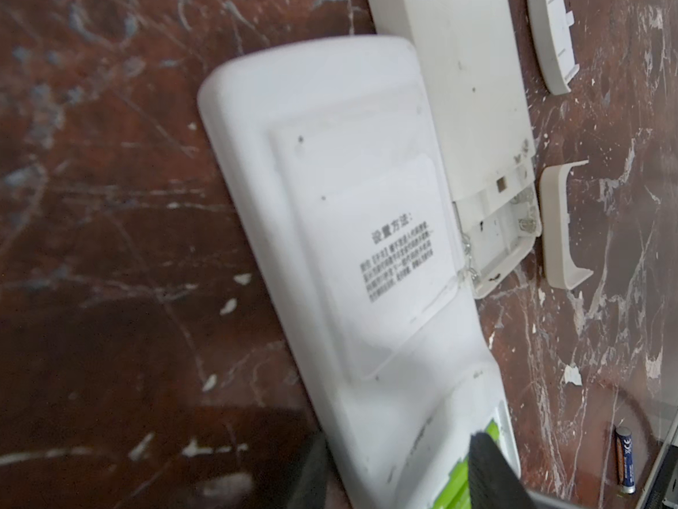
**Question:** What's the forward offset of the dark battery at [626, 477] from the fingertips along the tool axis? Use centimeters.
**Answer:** 10.6

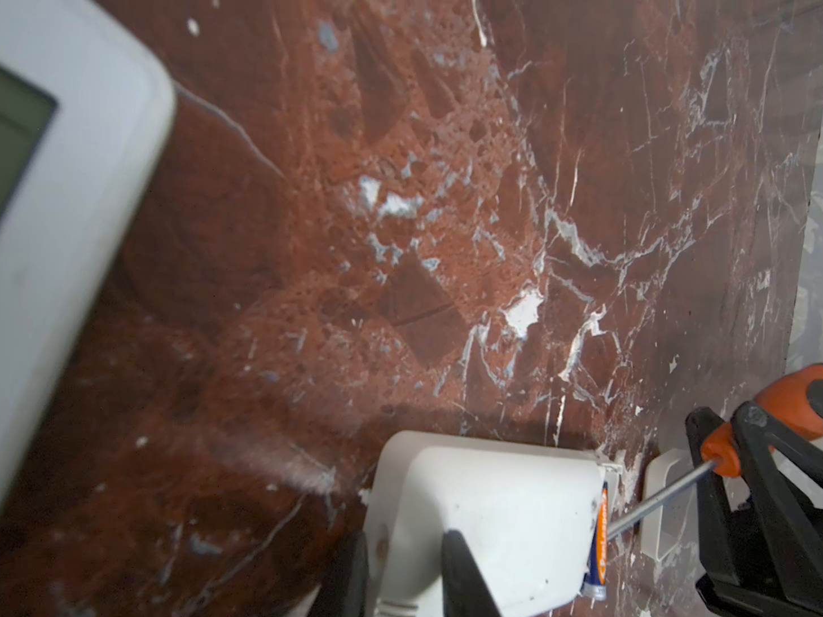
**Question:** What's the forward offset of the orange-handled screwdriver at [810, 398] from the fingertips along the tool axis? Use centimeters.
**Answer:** 9.8

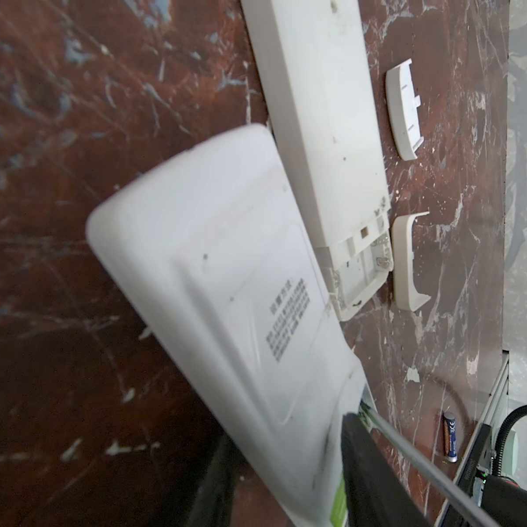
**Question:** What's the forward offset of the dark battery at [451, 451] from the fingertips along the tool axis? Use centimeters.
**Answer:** 10.6

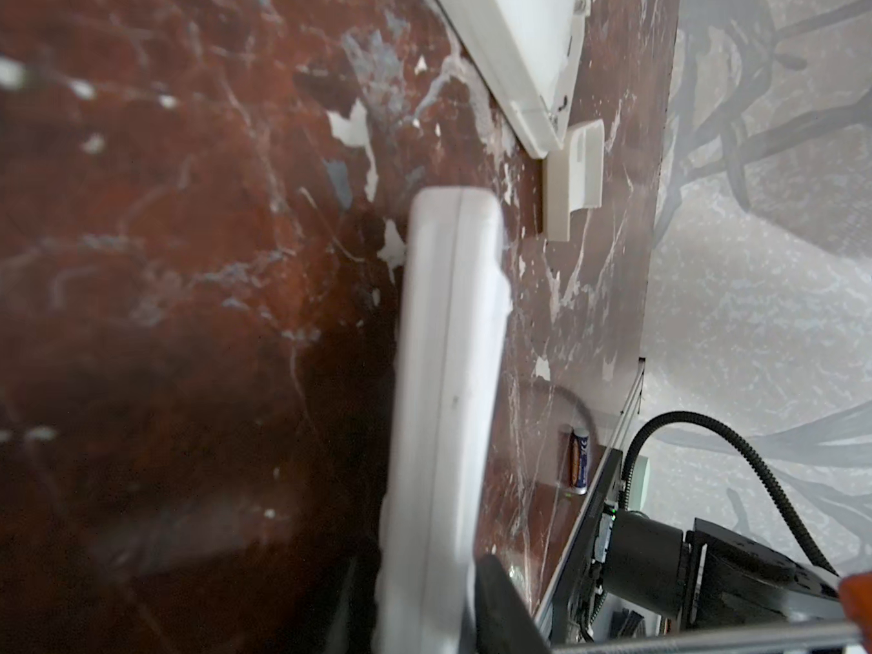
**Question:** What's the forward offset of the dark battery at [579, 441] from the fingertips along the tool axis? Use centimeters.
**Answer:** 15.6

